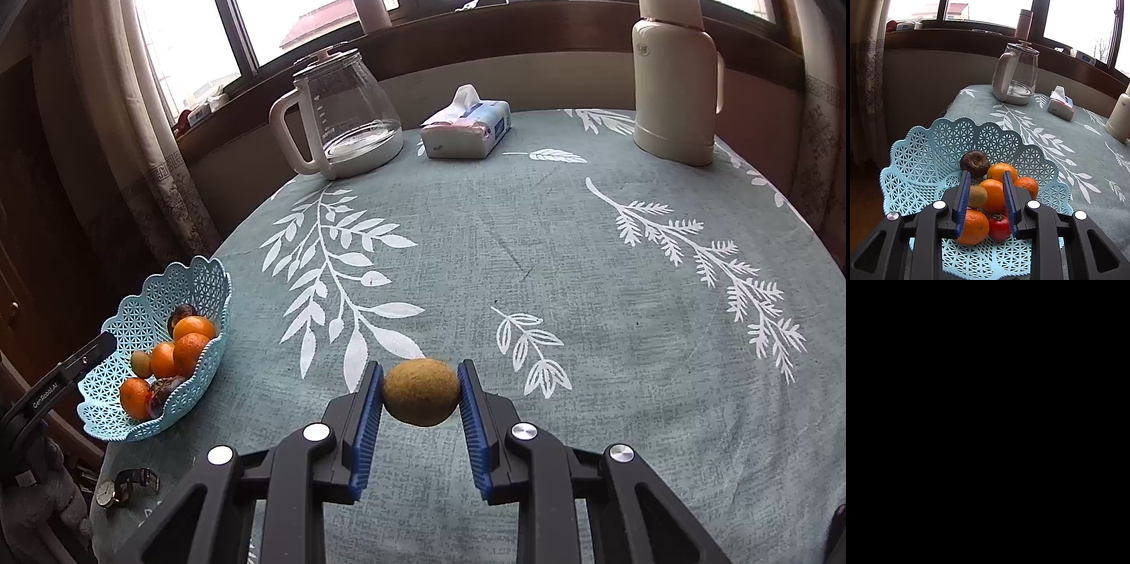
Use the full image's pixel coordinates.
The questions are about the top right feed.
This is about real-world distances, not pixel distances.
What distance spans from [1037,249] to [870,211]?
3.482ft

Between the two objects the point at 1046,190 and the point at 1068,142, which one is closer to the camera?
the point at 1046,190

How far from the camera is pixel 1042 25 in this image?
656mm

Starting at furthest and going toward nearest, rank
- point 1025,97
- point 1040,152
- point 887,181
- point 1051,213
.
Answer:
point 1025,97, point 1040,152, point 887,181, point 1051,213

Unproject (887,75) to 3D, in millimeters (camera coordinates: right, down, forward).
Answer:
(-603, -381, 712)

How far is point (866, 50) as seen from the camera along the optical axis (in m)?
0.493

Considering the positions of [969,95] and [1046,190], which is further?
[969,95]

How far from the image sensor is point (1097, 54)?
2.297 ft

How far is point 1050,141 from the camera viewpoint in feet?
1.161

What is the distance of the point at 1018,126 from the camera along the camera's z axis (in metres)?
0.373

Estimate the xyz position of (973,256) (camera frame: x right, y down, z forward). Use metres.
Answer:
(-0.015, 0.111, 0.117)

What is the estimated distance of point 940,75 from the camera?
2.352 ft

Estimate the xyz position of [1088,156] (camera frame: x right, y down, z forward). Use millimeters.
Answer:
(249, 44, 337)

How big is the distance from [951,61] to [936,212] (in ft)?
2.475

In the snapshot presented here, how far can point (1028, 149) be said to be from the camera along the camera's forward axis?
0.241 metres

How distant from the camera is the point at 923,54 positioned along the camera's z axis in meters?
0.656

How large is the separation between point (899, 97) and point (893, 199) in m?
0.867

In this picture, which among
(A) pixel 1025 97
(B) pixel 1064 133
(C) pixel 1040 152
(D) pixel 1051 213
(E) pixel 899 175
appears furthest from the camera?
(A) pixel 1025 97

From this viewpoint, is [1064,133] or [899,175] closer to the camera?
[899,175]

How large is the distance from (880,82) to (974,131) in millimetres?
770

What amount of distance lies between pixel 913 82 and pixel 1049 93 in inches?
28.76

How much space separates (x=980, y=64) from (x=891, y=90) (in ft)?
1.812

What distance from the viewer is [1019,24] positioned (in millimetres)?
574
